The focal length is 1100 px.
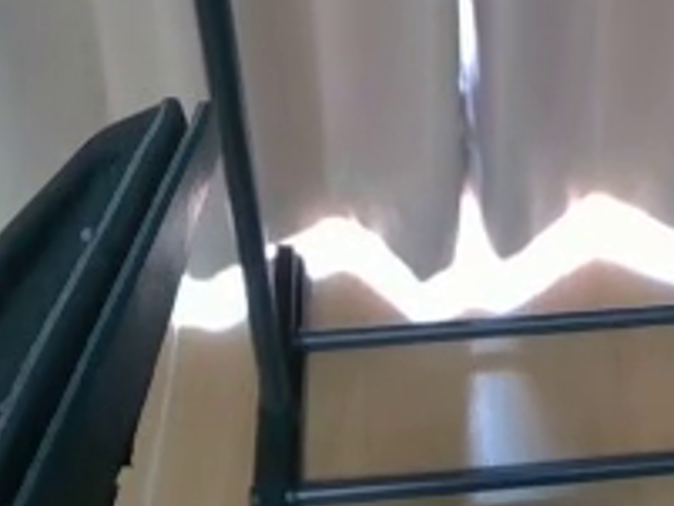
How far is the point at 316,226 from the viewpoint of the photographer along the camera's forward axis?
3.628 ft

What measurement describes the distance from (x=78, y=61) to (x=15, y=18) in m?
0.068

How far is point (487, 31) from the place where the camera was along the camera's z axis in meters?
0.893

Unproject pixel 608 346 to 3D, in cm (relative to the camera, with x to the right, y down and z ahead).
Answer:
(24.9, 8.5, 100.1)

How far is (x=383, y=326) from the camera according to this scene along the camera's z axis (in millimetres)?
1040

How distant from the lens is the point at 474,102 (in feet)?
3.094

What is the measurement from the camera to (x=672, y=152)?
3.251 feet

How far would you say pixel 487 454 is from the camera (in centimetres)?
93.5

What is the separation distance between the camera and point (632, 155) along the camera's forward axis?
1.017 metres

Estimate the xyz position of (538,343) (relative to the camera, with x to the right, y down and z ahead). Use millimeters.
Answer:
(185, 82, 1014)

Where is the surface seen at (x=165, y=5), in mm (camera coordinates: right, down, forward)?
(-132, -198, 896)

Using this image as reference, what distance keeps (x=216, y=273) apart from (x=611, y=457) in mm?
413

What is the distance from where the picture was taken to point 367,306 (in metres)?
1.071

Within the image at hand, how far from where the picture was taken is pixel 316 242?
43.66 inches

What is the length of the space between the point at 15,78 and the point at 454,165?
37.7 centimetres

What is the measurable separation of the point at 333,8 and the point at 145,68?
0.542 feet
